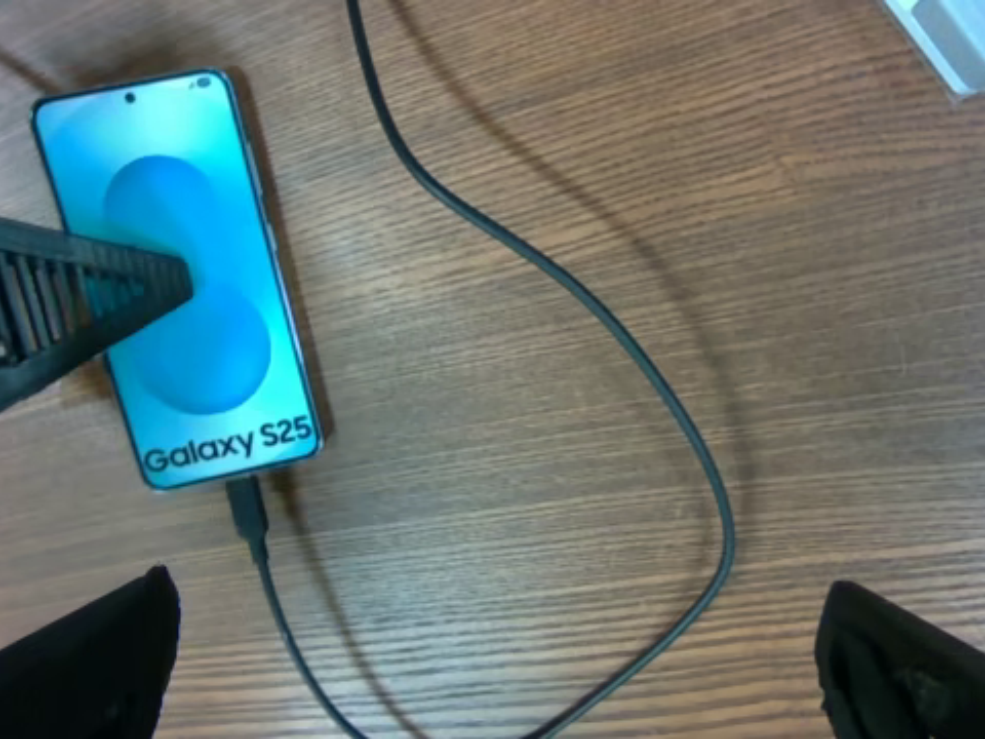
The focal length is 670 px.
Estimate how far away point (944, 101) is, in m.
0.191
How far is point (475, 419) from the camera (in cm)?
24.7
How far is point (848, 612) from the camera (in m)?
0.087
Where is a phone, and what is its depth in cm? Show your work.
Location: (142, 142)
Edges: (126, 84), (236, 473)
Apparent size = √((236 - 126)² + (473 - 84)²) = 404 px
Real size ≈ 15.1 cm
Distance = focal length · real size / apparent size = 670 · 15.1 / 404 = 25.0 cm
